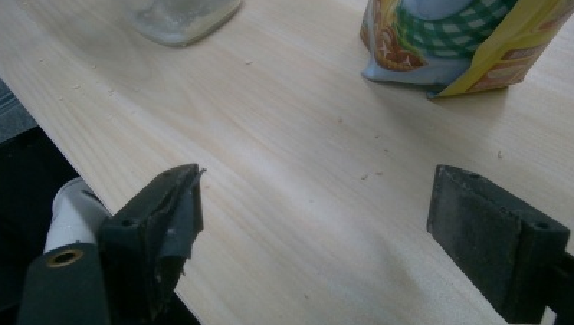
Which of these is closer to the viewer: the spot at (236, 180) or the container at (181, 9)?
The spot at (236, 180) is closer to the camera.
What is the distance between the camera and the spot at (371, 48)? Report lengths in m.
Approximately 0.167m.
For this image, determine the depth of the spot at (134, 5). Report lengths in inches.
Around 9.2in.
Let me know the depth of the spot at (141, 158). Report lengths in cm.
Roughly 15.8cm from the viewpoint.
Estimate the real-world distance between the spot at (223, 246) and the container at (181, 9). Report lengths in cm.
About 17.2cm, straight-line.
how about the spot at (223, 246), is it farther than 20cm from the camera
nope
